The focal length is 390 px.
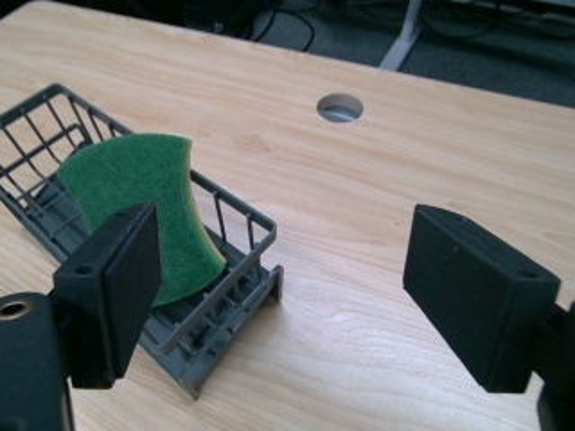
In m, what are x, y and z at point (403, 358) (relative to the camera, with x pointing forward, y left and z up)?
(0.277, -0.079, -0.098)

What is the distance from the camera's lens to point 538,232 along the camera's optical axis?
1.111 feet

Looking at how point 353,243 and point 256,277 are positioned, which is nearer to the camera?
point 256,277

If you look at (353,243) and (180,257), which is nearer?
(180,257)

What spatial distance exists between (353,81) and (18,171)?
14.87 inches

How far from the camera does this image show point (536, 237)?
0.335 metres

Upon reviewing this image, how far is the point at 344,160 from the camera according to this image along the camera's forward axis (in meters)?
0.386

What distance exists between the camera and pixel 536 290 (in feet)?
0.230

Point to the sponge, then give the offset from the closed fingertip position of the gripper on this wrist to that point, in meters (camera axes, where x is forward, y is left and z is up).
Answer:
(141, 171), offset (0.101, 0.081, 0.031)

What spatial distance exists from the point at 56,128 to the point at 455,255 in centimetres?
45.6

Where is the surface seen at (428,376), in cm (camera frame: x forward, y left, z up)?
(27.1, -9.4, -10.8)

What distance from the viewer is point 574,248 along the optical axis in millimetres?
330

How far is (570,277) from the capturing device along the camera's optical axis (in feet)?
1.032

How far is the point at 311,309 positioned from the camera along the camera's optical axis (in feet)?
0.972

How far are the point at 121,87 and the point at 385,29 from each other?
1.484 m

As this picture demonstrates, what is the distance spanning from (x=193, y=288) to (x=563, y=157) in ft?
1.193

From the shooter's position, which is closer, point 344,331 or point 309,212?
point 344,331

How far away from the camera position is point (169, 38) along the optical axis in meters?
0.520
